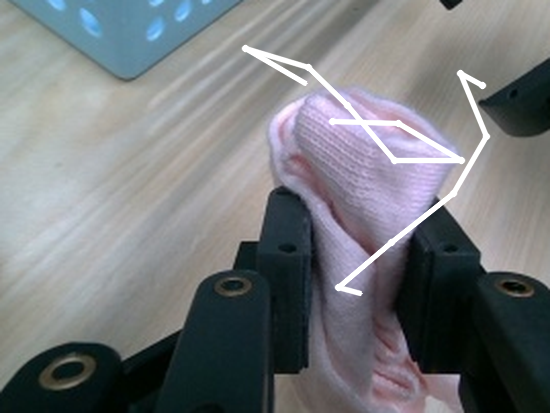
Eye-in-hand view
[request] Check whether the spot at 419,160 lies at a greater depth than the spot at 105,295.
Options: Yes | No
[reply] No
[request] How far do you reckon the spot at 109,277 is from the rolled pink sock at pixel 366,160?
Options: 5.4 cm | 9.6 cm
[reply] 9.6 cm
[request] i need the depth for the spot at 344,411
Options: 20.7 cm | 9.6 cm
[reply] 9.6 cm
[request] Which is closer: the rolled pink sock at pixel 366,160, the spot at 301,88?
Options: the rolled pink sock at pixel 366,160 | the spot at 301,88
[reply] the rolled pink sock at pixel 366,160
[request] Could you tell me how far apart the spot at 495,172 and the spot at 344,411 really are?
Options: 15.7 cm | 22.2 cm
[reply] 15.7 cm
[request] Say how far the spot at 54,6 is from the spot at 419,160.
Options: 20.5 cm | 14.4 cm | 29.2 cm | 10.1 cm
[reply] 14.4 cm
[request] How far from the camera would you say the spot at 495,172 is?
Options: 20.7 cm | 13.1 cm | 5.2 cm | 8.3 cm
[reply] 20.7 cm
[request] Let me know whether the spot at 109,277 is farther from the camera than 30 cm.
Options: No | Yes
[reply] No
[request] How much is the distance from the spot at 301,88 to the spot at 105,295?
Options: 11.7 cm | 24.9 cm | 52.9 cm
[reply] 11.7 cm
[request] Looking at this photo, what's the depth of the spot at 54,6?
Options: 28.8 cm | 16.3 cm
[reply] 16.3 cm
